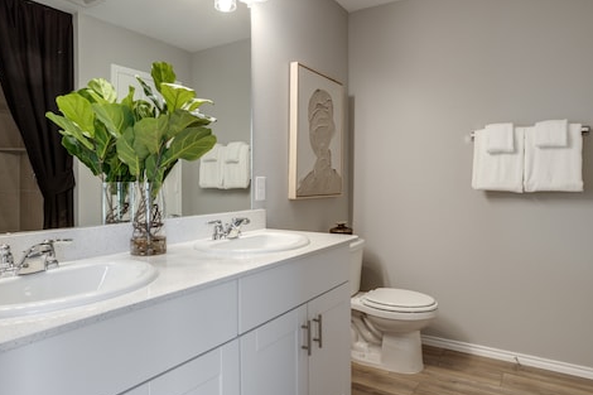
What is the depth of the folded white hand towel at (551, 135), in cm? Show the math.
Endpoints: (533, 133), (568, 133)
Actual size ~ 19.5 cm
Apparent size = 568 - 533 = 35 px
Focal length ~ 390 px
Distance = focal length * actual size / apparent size = 390 * 19.5 / 35 = 217.3 cm
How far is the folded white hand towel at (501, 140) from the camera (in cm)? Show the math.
Endpoints: (499, 123), (499, 154)
Actual size ~ 18.2 cm
Apparent size = 154 - 123 = 31 px
Distance = focal length * actual size / apparent size = 390 * 18.2 / 31 = 229.0 cm
